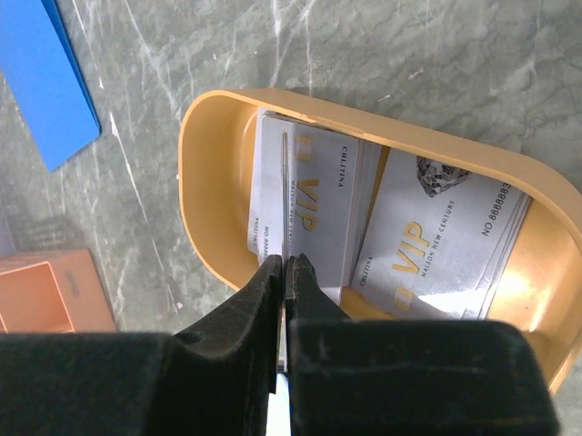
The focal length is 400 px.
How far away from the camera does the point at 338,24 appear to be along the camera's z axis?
178 millimetres

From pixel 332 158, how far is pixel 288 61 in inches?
2.45

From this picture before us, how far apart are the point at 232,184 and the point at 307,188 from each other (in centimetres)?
6.6

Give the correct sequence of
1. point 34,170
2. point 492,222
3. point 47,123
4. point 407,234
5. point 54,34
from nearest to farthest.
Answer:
point 492,222 → point 407,234 → point 54,34 → point 47,123 → point 34,170

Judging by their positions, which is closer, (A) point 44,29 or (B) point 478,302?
(B) point 478,302

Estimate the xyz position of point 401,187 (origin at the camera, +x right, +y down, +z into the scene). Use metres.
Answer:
(0.049, -0.014, 0.174)

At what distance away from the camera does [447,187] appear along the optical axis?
0.160 meters

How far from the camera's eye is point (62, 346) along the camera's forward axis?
0.112 ft

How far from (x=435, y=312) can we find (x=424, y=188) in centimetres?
5.9

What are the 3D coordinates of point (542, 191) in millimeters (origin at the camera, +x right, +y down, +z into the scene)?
(76, -8, 115)

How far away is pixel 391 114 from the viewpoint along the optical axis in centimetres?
17.3

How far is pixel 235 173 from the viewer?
9.28 inches

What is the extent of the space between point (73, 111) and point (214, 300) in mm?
226

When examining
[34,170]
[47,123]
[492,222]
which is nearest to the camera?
[492,222]

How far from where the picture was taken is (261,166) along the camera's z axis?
0.201 m

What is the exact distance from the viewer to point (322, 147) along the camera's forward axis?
17.7 centimetres

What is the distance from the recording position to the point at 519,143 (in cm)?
14.3

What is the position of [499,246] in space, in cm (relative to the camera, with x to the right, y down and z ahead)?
(8.3, 1.1, 15.4)

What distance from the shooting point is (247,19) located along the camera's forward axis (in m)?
0.212

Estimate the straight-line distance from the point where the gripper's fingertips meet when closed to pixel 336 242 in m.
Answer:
0.048

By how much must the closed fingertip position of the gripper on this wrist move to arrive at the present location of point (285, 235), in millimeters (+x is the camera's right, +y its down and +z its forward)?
(-1, -9, 53)

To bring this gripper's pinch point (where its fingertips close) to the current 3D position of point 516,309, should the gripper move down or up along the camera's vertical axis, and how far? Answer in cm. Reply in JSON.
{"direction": "down", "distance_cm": 1.9}

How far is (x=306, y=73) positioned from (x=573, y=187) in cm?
12.7

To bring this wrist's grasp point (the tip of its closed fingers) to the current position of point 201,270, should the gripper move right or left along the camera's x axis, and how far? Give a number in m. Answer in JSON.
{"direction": "left", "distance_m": 0.069}

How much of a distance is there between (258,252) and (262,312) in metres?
0.130

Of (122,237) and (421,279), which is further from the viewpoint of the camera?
(122,237)

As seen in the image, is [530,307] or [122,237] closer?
[530,307]
